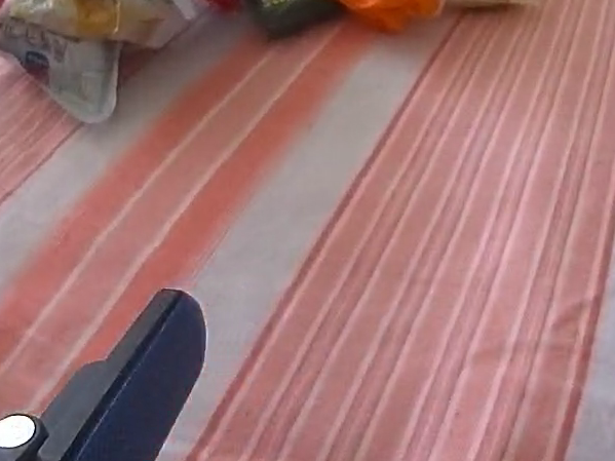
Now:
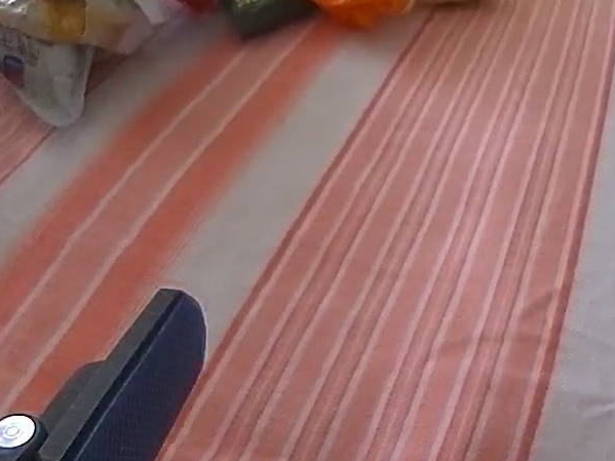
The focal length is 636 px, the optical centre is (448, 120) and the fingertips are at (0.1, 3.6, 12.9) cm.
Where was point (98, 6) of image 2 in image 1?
[129, 1]
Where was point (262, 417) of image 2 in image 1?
[295, 423]
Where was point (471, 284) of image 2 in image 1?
[504, 293]
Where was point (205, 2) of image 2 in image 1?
[233, 1]
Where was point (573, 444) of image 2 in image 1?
[604, 451]
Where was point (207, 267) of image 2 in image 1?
[237, 271]
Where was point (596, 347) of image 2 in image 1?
out of view
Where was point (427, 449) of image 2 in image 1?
[462, 456]
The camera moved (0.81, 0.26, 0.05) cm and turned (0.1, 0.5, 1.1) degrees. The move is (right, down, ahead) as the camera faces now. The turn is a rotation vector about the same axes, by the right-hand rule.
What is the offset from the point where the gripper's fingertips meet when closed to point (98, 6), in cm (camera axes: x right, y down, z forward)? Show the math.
Match in image 1: (129, 1)
Lens distortion: too large to triangulate
Estimated depth ≈ 19.9 cm
Right of the camera ≈ -12.5 cm
Down from the camera ≈ -4.1 cm
From the fingertips = (right, down, depth) − fingertips = (-12.5, -4.1, 19.9) − (0.1, 3.6, 12.9) = (-12.6, -7.7, 7.0) cm
Between the fingers? no
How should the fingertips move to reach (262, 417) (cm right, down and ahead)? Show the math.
Match in image 1: (295, 423)
Lens distortion: too large to triangulate
Estimated depth ≈ 13.4 cm
Right of the camera ≈ -4.4 cm
Down from the camera ≈ 7.0 cm
From the fingertips = (right, down, depth) − fingertips = (-4.4, 7.0, 13.4) − (0.1, 3.6, 12.9) = (-4.5, 3.4, 0.5) cm
Between the fingers? no
